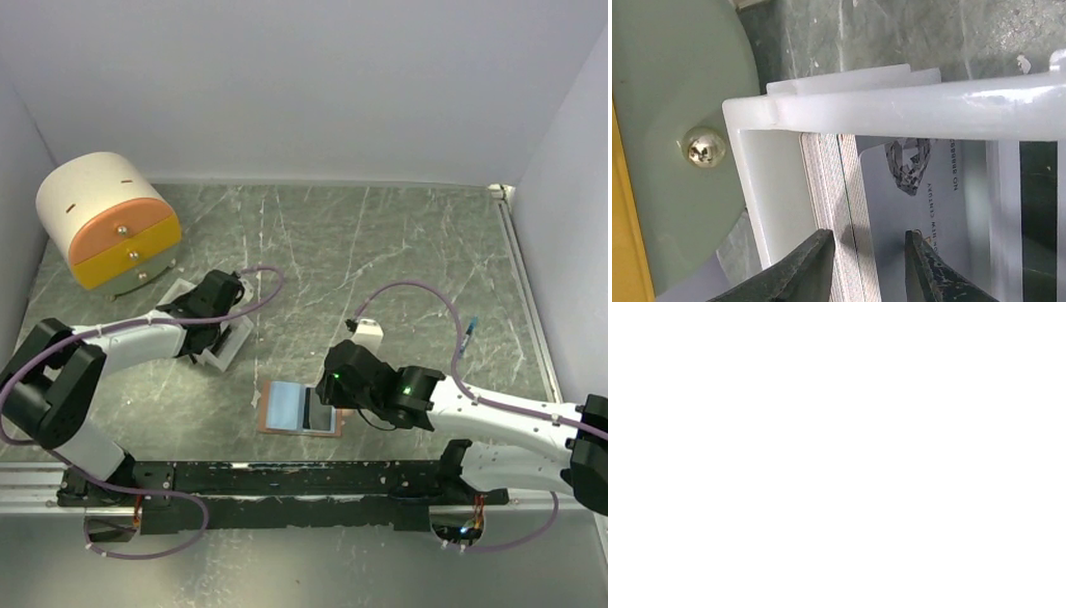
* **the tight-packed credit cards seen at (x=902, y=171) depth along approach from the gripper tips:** 0.4 inches
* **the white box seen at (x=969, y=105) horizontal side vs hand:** right
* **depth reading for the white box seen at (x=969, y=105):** 3.2 inches
